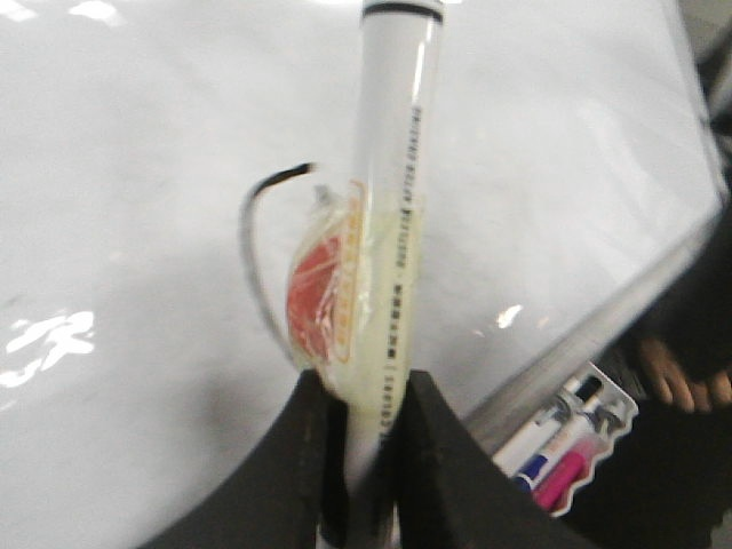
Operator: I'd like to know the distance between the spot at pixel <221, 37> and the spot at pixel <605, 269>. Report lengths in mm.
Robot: 272 millimetres
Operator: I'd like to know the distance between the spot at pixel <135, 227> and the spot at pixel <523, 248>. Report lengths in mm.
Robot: 195 millimetres
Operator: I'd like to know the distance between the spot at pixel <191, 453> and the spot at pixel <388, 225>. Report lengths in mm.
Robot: 95 millimetres
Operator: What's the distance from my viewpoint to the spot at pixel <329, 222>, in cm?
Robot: 11.5 centimetres
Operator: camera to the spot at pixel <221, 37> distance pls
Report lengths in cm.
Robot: 17.4 centimetres
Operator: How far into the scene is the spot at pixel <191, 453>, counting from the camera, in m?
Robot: 0.153 metres
